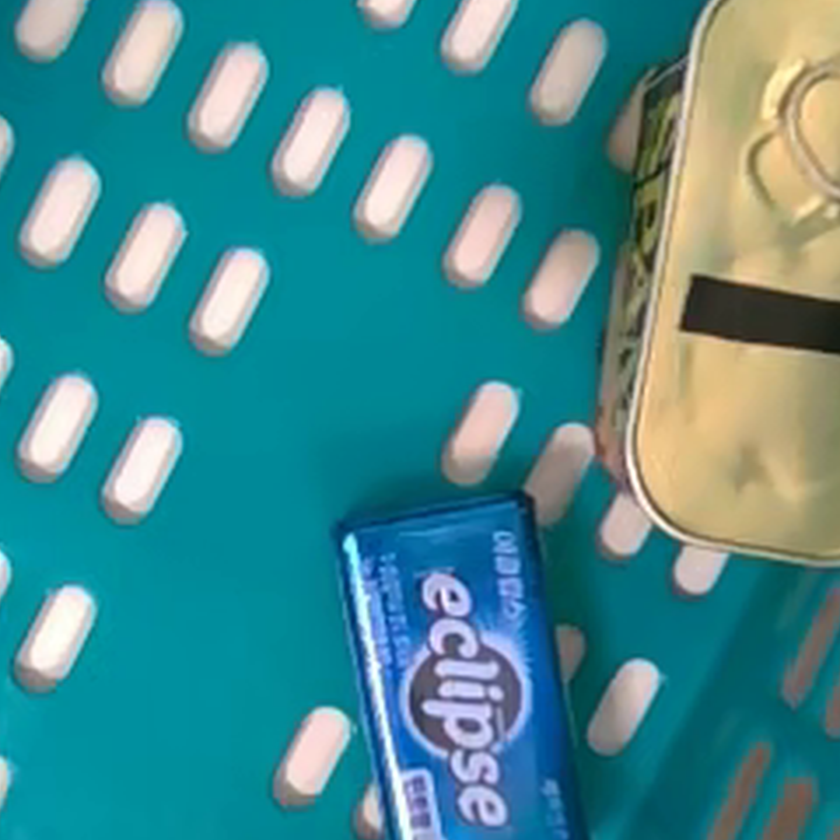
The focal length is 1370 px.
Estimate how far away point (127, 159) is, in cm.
26.4
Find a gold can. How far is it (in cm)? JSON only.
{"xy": [820, 127], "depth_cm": 23.7}
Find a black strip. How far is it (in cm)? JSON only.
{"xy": [757, 316], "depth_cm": 23.8}
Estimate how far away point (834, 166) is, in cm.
23.8
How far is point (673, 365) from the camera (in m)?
0.237
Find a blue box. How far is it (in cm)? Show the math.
Pixel: (470, 722)
Edges: (368, 722), (561, 686)
Size in the image = √((561 - 368)² + (722 - 686)²) = 196 px
Actual size ≈ 3.7 cm
Distance from the camera = focal length × actual size / size in the image = 1370 × 3.7 / 196 = 25.9 cm
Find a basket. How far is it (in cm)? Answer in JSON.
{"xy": [33, 117], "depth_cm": 26.0}
